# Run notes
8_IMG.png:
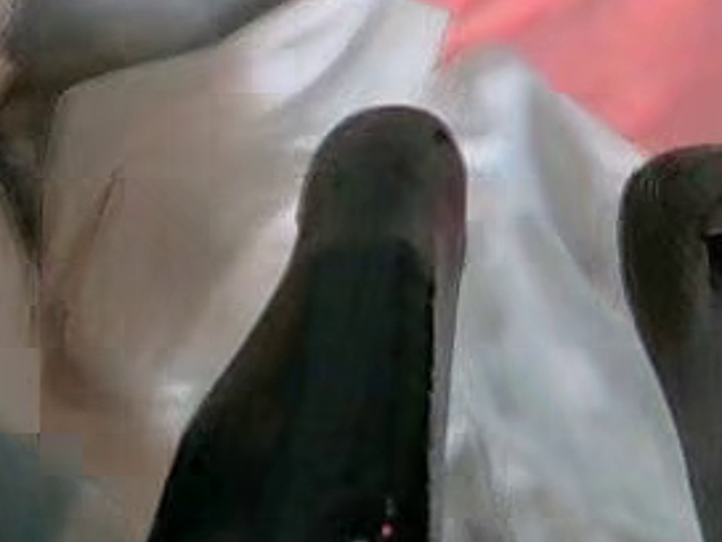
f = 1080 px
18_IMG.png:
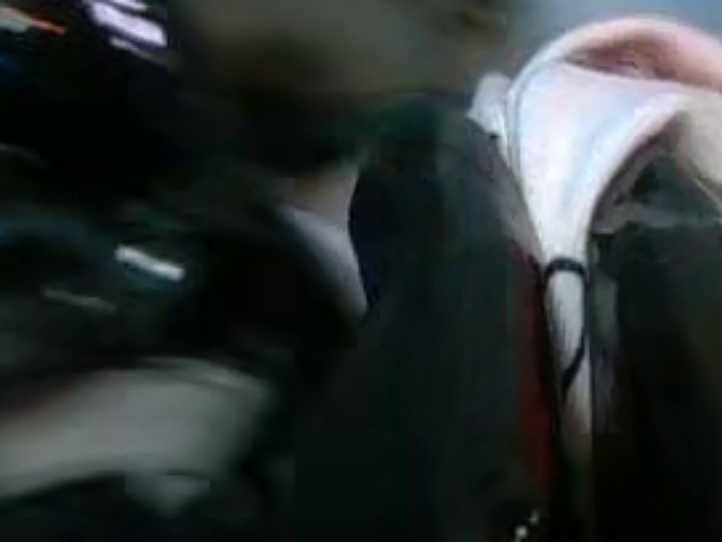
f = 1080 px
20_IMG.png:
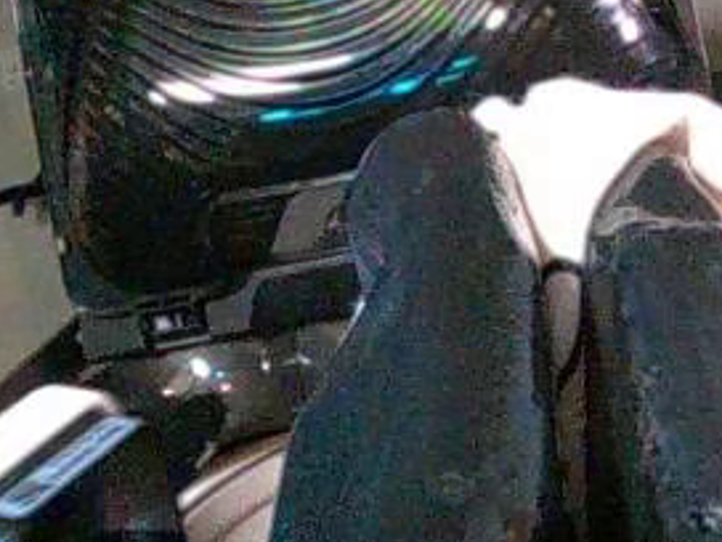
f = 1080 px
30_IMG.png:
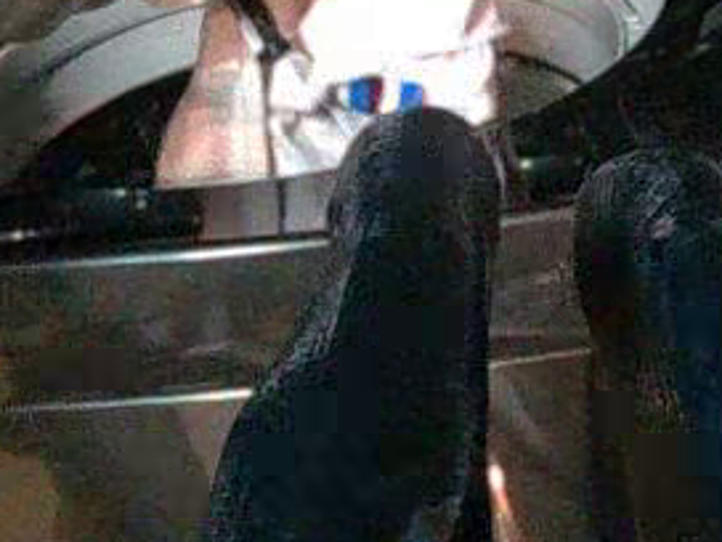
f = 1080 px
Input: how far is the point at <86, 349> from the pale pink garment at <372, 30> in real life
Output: Around 17.7 centimeters.
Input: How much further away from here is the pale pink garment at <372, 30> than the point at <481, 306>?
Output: Around 36.8 centimeters.
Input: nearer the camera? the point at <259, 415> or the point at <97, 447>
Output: The point at <259, 415>.
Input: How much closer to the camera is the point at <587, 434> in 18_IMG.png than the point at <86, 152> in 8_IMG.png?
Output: 17.9 centimeters.
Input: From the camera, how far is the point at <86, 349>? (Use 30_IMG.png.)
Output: Around 35.4 centimeters.
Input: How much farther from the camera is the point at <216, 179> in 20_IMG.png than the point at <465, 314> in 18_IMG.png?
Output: 70.1 centimeters.
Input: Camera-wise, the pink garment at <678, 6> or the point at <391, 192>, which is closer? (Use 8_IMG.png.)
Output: The point at <391, 192>.
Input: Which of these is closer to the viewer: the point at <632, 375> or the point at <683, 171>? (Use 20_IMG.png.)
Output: The point at <632, 375>.
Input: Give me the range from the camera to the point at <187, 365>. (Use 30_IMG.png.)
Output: Around 35.5 centimeters.
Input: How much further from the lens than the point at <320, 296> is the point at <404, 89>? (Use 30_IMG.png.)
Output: Around 36.4 centimeters.
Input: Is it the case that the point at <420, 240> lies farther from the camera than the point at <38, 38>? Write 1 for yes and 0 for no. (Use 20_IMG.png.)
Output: 0
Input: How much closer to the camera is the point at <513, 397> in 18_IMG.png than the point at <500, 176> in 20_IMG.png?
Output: 2.0 centimeters.
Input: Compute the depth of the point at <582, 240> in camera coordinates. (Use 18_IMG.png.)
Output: Around 8.0 centimeters.
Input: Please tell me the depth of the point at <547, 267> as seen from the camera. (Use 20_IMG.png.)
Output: Around 8.3 centimeters.
